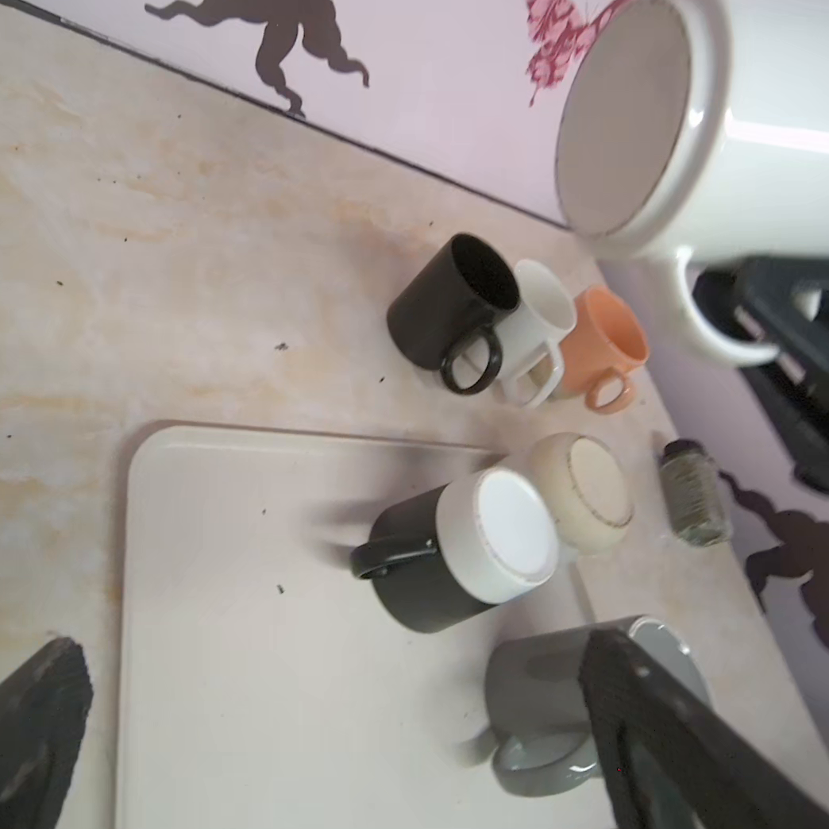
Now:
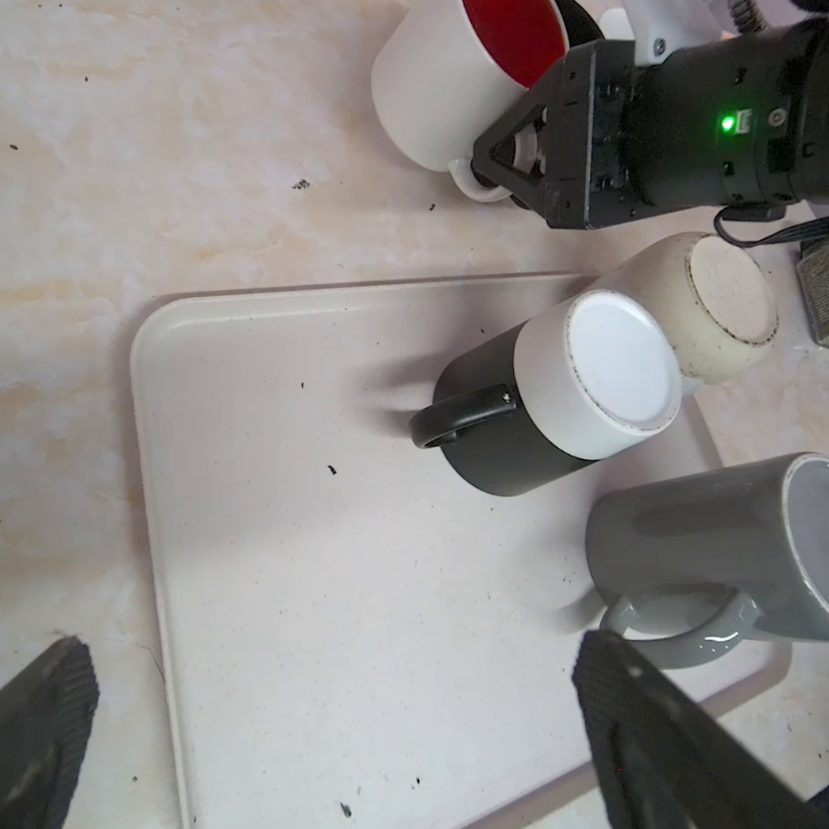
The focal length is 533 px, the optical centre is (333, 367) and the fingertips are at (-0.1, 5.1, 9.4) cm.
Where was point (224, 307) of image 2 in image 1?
[209, 437]
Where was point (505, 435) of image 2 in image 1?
[425, 578]
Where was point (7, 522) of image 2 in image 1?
out of view
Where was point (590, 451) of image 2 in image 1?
[489, 595]
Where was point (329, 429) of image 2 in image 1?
[283, 553]
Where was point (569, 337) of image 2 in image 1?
[478, 501]
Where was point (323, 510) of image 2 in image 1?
[270, 624]
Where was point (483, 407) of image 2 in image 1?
[409, 549]
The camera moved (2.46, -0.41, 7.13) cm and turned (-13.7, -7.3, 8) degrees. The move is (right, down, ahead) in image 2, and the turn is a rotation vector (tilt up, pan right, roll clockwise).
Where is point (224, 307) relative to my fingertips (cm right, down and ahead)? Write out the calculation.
Match in image 1: (209, 437)
Lens distortion: small
Corrected for the turn = (209, 437) rotated by (13.7, 7.3, -8) degrees = (281, 321)
Disparity in x = 281 − 224 = 57 px
Pixels from centre = 281 − 333 = -52 px
Depth = (focal length × move right − pixels from centre × move ahead) / disparity = (533 × 2.46 − (-52) × 7.13) / 57 = (1311.18 − (-370.76)) / 57 = 1681.94 / 57 = 29.5 cm
Right of the camera ≈ -6.0 cm
Down from the camera ≈ -3.1 cm
From the fingertips = (right, down, depth) − fingertips = (-6.0, -3.1, 29.5) − (-0.1, 5.1, 9.4) = (-5.9, -8.2, 20.1) cm
Between the fingers? no
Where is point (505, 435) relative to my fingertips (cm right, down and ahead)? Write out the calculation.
Match in image 1: (425, 578)
Lens distortion: small, but non-square pixels can throw off triangulation
Depth ≈ 27.3 cm
Right of the camera ≈ 8.8 cm
Down from the camera ≈ 3.3 cm
From the fingertips = (right, down, depth) − fingertips = (8.8, 3.3, 27.3) − (-0.1, 5.1, 9.4) = (8.9, -1.8, 17.9) cm
Between the fingers? no
